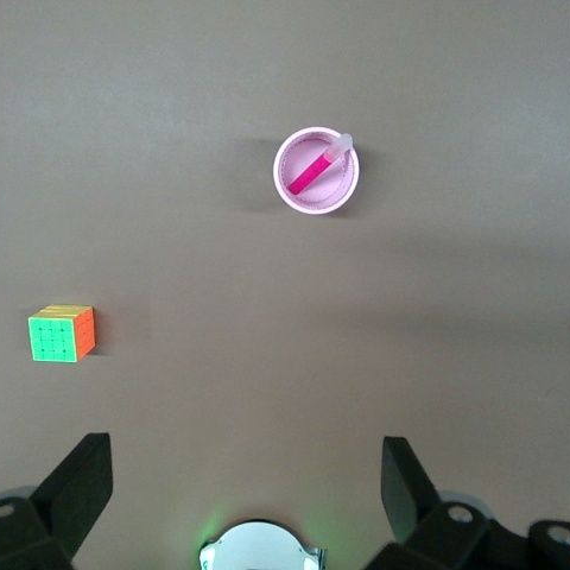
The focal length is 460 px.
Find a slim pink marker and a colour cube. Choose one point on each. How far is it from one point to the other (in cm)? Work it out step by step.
Slim pink marker: at (341, 145), depth ≈ 47.0 cm
Colour cube: at (62, 331), depth ≈ 58.1 cm
Difference across the image ≈ 39.3 cm
Depth difference = 58.1 − 47.0 = 11.1 cm
Straight-line distance = √(difference across the image² + depth difference²) = √(39.3² + 11.1²) = 40.8 cm
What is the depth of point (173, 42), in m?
0.545
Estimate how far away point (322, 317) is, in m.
0.623
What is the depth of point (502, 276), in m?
0.598
